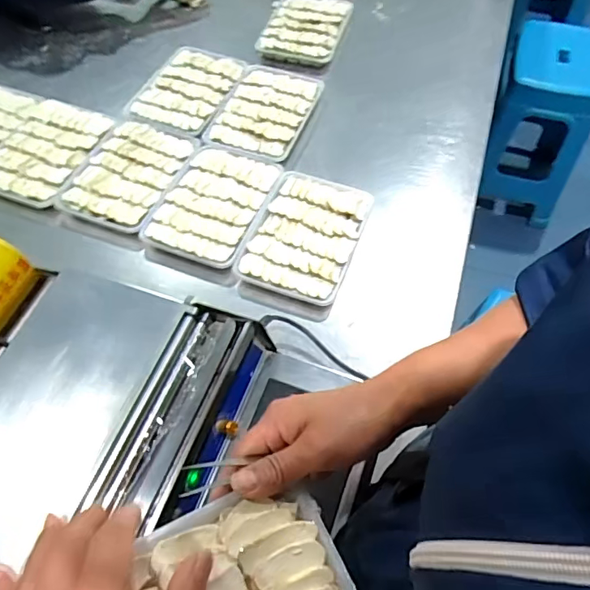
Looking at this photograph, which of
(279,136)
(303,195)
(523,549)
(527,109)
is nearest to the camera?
(523,549)

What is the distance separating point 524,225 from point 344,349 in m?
1.015

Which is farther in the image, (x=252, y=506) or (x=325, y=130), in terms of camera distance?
(x=325, y=130)

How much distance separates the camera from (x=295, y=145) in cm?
87.6

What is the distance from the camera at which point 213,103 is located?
0.943 m

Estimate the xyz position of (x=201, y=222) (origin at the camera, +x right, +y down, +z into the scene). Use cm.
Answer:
(-14.7, -11.2, 78.1)

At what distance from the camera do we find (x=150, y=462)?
49.4cm

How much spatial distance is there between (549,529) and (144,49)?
113.1 centimetres

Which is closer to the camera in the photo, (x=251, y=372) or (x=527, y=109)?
(x=251, y=372)

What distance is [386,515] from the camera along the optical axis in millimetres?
354

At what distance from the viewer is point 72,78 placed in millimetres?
1058

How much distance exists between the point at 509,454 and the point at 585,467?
0.033 meters

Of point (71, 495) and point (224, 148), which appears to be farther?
point (224, 148)

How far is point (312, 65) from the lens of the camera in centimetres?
104.1

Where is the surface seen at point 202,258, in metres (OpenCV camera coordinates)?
(-0.140, -0.054, 0.744)

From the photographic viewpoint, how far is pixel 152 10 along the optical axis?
1.216 meters

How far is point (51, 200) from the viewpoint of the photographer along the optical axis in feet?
2.680

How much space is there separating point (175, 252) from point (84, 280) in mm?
167

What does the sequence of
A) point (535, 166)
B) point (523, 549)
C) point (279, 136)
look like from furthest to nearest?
point (535, 166) > point (279, 136) > point (523, 549)

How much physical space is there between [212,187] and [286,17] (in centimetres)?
51.1

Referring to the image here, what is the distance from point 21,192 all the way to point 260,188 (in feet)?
1.320

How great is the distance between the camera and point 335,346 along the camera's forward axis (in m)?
1.119

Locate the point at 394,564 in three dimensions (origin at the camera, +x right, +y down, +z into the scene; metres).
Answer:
(0.066, 0.179, 0.314)
